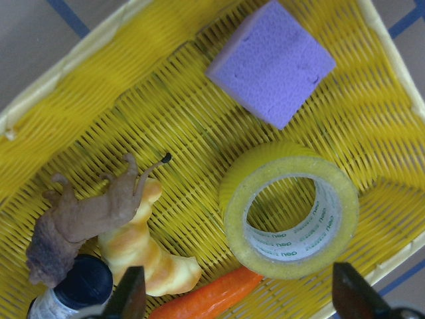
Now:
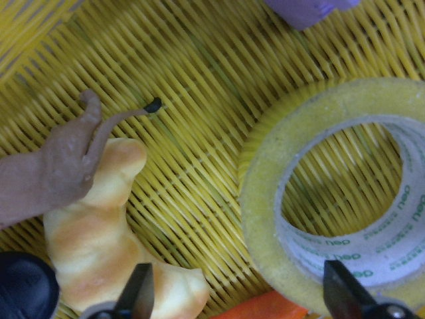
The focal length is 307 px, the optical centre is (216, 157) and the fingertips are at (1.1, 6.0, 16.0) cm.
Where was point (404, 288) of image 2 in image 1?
[312, 260]
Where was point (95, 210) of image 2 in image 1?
[134, 225]
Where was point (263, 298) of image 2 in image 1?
[235, 272]
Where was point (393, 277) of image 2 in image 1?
[306, 254]
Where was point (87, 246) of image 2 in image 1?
[130, 248]
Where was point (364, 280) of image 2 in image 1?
[291, 257]
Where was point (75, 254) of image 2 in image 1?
[123, 253]
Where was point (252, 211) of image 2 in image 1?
[230, 224]
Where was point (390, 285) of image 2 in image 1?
[304, 259]
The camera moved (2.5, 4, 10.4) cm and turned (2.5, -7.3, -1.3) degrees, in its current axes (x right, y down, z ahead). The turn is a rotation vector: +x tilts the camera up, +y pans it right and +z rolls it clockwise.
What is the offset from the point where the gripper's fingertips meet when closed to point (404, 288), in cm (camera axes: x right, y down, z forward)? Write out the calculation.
Same point in image 1: (312, 260)
Lens distortion: small
Without the rotation = (312, 260) rotated by (-2.5, 7.3, 1.3) degrees = (356, 284)
Parallax in x = 356 - 404 = -48 px
Pixels from centre = 356 - 216 = 140 px
Depth = (focal length * move right - pixels from centre * move ahead) / parallax = (307 * 2.5 - 140 * 10.4) / (-48) = (767.5 - 1456) / (-48) = -688.5 / (-48) = 14.3 cm
Right of the camera = (x - centre x) * depth / focal length = (404 - 216) * 14.3 / 307 = 8.8 cm
Down from the camera = (y - centre y) * depth / focal length = (288 - 157) * 14.3 / 307 = 6.1 cm
From the fingertips = (right, down, depth) - fingertips = (8.8, 6.1, 14.3) - (1.1, 6.0, 16.0) = (7.7, 0.1, -1.7) cm
Between the fingers? no
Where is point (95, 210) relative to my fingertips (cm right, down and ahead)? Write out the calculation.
Same point in image 1: (134, 225)
Lens distortion: small
Without the rotation = (134, 225) rotated by (-2.5, 7.3, 1.3) degrees = (172, 236)
Parallax in x = 172 - 95 = 77 px
Pixels from centre = 172 - 216 = -44 px
Depth = (focal length * move right - pixels from centre * move ahead) / parallax = (307 * 2.5 - (-44) * 10.4) / 77 = (767.5 - (-457.6)) / 77 = 1225.1 / 77 = 15.9 cm
Right of the camera = (x - centre x) * depth / focal length = (95 - 216) * 15.9 / 307 = -6.3 cm
Down from the camera = (y - centre y) * depth / focal length = (210 - 157) * 15.9 / 307 = 2.7 cm
From the fingertips = (right, down, depth) - fingertips = (-6.3, 2.7, 15.9) - (1.1, 6.0, 16.0) = (-7.4, -3.3, -0.1) cm
Between the fingers? no
